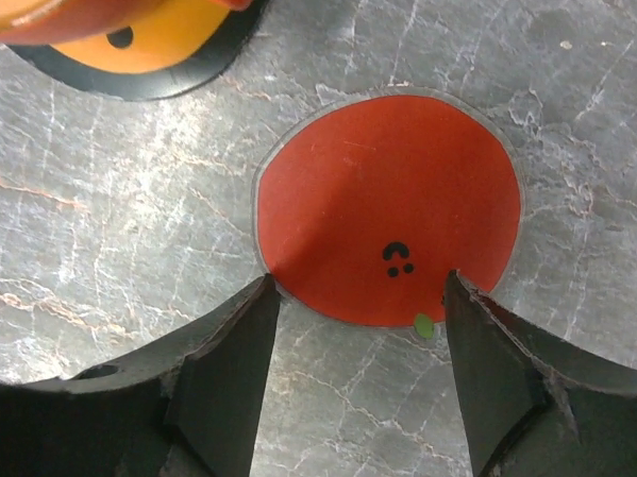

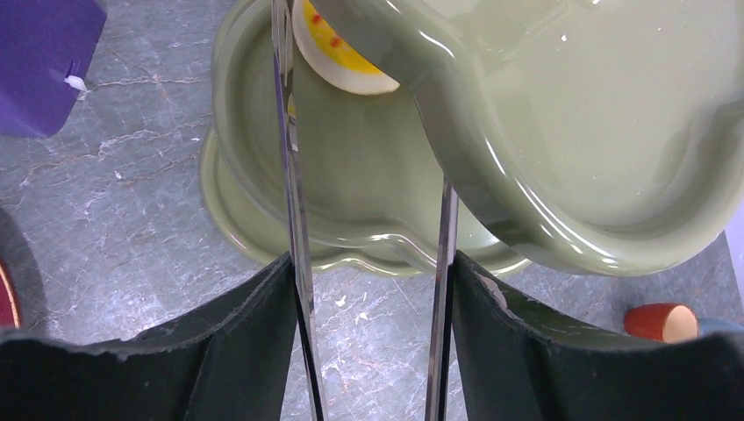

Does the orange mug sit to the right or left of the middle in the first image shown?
Left

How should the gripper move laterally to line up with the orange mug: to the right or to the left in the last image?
Right

